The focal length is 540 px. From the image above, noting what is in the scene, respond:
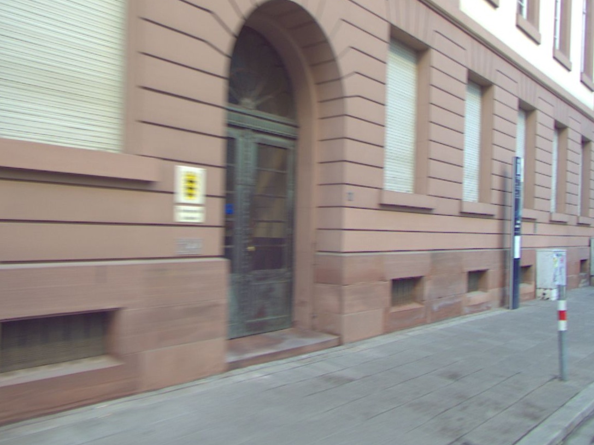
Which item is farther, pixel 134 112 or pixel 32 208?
pixel 134 112

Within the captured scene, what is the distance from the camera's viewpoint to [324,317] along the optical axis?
22.5 feet

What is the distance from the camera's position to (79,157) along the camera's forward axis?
3789 millimetres

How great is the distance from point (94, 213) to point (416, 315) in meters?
5.46

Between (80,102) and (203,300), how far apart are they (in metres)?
1.93

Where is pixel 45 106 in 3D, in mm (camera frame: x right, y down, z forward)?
(-1877, -840, 3854)

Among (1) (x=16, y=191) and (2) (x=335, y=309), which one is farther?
(2) (x=335, y=309)

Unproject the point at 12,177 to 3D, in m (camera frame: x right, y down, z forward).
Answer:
(-1.92, -0.30, 3.45)

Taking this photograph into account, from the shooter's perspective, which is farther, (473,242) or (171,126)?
(473,242)

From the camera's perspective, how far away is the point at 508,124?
11.3 metres

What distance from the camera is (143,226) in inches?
170

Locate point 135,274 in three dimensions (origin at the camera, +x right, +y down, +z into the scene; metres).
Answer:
(-1.29, 0.40, 4.21)

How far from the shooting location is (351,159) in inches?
270

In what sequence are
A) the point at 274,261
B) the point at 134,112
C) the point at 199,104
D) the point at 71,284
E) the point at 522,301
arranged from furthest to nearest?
the point at 522,301
the point at 274,261
the point at 199,104
the point at 134,112
the point at 71,284

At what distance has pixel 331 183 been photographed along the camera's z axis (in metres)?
6.88

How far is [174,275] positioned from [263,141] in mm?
2540

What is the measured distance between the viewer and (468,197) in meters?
10.4

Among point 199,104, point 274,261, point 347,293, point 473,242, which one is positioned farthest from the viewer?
point 473,242

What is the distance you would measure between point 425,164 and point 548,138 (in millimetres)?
6238

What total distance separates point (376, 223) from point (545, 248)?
279 inches

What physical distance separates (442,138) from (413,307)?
8.69ft

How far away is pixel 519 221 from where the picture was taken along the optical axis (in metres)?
10.9

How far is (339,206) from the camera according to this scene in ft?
22.4
